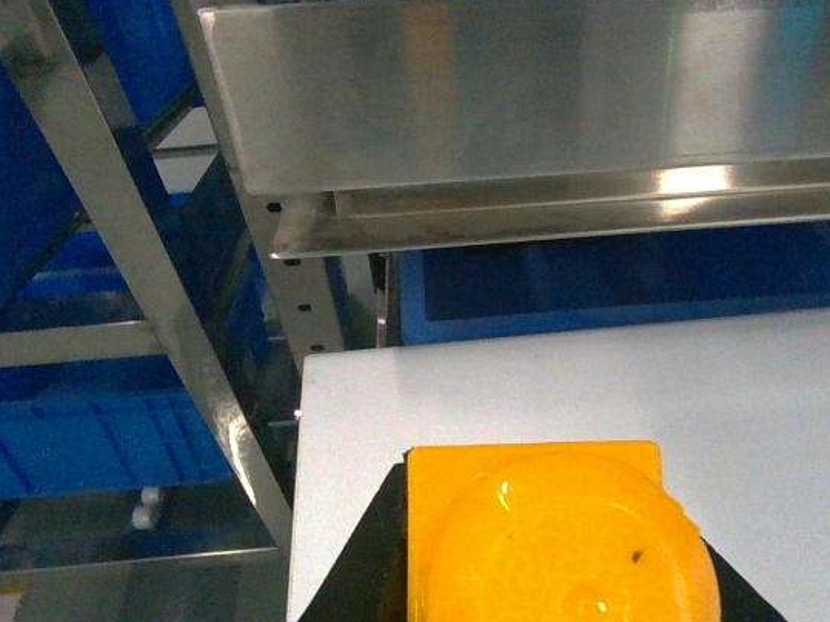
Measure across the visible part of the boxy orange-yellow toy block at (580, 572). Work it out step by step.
Real size ≈ 3.3 cm
Opposite edges: (409, 574), (716, 572)
Size in pixels = √((716 − 409)² + (574 − 572)²) = 307 px
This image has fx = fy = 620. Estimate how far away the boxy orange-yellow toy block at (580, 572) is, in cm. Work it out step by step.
Depth = focal length × real size ÷ size in pixels = 620 × 3.3 ÷ 307 = 6.7 cm
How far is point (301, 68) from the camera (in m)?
0.221
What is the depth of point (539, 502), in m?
0.066
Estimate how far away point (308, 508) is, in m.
0.286
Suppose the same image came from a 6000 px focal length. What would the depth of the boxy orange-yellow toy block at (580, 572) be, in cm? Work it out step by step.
Depth = focal length × real size ÷ size in pixels = 6000 × 3.3 ÷ 307 = 64.5 cm
